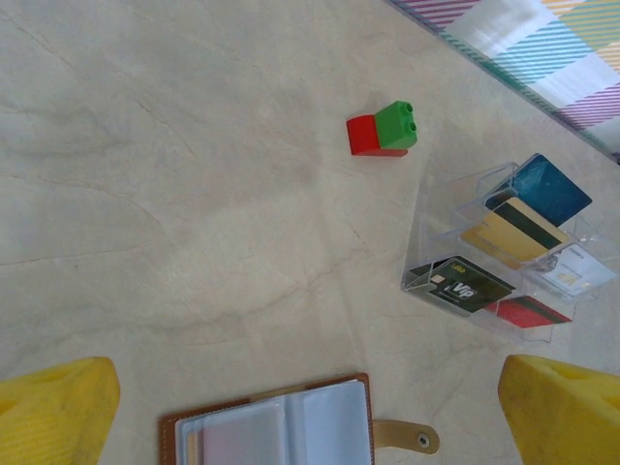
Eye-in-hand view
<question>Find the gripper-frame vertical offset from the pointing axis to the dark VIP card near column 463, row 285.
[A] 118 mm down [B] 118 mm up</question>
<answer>A</answer>
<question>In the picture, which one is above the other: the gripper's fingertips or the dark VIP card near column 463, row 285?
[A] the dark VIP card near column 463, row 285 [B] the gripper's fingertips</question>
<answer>A</answer>
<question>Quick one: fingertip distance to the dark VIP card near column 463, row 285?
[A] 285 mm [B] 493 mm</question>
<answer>A</answer>
